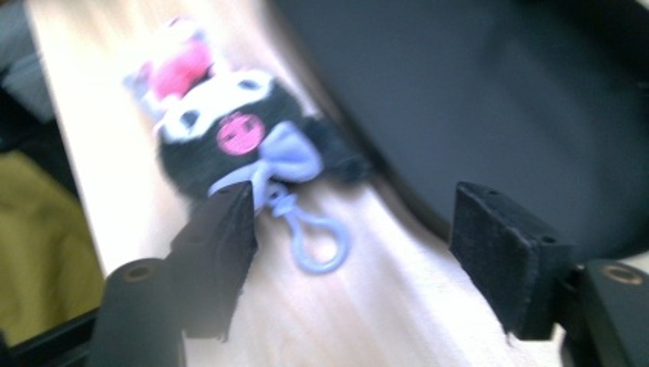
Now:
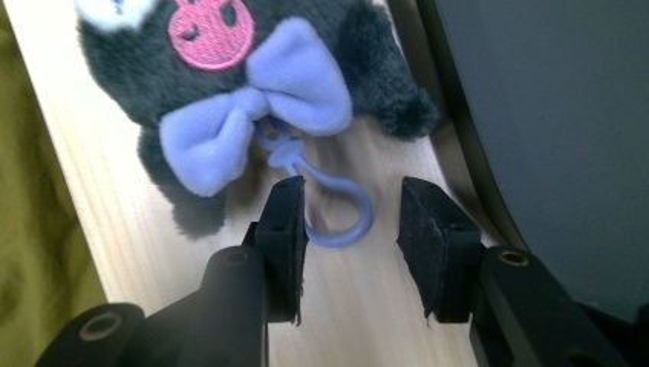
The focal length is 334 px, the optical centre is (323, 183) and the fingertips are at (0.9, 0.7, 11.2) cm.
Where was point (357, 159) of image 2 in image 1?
[329, 209]
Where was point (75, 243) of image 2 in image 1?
out of view
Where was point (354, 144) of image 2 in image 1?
[324, 201]
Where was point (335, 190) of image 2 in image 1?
[319, 227]
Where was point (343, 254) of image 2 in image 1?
[331, 280]
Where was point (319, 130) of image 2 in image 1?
[303, 175]
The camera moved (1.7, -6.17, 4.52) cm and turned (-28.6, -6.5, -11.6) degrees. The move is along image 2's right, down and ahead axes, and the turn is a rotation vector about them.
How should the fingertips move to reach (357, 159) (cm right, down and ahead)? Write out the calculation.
Match in image 1: (329, 209)
Lens distortion: small
With the camera's turn undone = (329, 209) rotated by (28.6, 6.5, 11.6) degrees = (382, 39)
Disparity in y = 39 - 159 = -120 px
Pixels from centre = 39 - 183 = -144 px
Depth = (focal length * move down - pixels from centre * move ahead) / disparity = (334 * (-6.17) - (-144) * 4.52) / (-120) = (-2060.78 - (-650.88)) / (-120) = -1409.9 / (-120) = 11.7 cm
Right of the camera = (x - centre x) * depth / focal length = (357 - 323) * 11.7 / 334 = 1.2 cm
Down from the camera = (y - centre y) * depth / focal length = (159 - 183) * 11.7 / 334 = -0.8 cm
From the fingertips = (right, down, depth) - fingertips = (1.2, -0.8, 11.7) - (0.9, 0.7, 11.2) = (0.3, -1.5, 0.5) cm
Between the fingers? maybe
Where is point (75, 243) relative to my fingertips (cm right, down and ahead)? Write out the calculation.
Match in image 1: out of view, so can't triangulate
Estimated depth ≈ 20.5 cm
Right of the camera ≈ -15.4 cm
Down from the camera ≈ 3.8 cm
From the fingertips = (right, down, depth) - fingertips = (-15.4, 3.8, 20.5) - (0.9, 0.7, 11.2) = (-16.3, 3.1, 9.3) cm
Between the fingers? no
